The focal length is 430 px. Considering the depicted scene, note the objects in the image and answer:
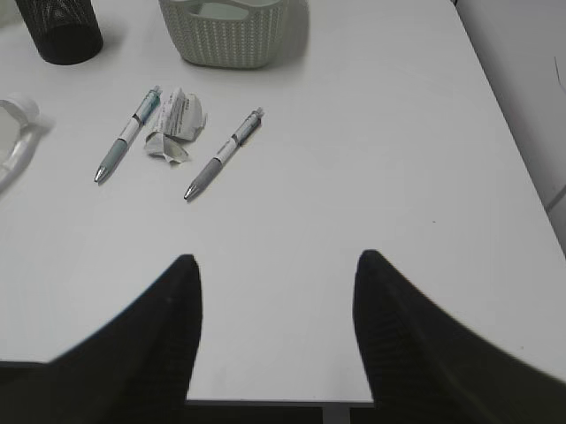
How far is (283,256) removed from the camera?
385mm

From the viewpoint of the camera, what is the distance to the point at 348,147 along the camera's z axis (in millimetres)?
471

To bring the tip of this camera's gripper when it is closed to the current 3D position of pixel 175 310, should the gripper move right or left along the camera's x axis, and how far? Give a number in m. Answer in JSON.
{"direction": "left", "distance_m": 0.022}

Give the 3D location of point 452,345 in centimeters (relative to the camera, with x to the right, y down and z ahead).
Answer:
(2.9, 2.6, 7.5)

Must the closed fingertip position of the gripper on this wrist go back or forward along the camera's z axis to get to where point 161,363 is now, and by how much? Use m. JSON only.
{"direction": "back", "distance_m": 0.036}

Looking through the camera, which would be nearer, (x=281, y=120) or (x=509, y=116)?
(x=281, y=120)

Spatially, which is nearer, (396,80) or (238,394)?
(238,394)

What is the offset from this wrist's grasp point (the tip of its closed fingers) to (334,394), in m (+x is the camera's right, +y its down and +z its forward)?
(0.037, 0.119, 0.197)

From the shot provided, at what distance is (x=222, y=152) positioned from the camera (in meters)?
0.45

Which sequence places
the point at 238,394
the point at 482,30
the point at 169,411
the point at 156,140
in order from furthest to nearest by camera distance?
the point at 482,30, the point at 156,140, the point at 238,394, the point at 169,411

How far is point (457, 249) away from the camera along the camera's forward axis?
1.305 ft

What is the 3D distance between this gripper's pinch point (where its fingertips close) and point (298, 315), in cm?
24.3

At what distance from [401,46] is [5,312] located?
0.54 m

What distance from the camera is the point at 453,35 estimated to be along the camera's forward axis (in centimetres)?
60.8

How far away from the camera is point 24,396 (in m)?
0.06

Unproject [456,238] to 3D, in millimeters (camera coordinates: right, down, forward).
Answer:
(159, 40, 405)

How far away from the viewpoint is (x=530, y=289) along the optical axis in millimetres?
377

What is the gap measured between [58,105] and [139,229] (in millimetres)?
203

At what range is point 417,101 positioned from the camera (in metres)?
0.52

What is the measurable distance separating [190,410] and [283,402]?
69 mm

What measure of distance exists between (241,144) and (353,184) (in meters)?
0.13

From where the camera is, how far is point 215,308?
1.161 ft

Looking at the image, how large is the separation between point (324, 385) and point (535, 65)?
1.442ft

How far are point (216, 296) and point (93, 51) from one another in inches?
14.53

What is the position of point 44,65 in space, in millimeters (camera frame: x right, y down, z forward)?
(-292, -158, 532)

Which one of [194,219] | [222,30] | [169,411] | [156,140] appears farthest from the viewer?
[222,30]

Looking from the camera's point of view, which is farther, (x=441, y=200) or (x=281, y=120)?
(x=281, y=120)
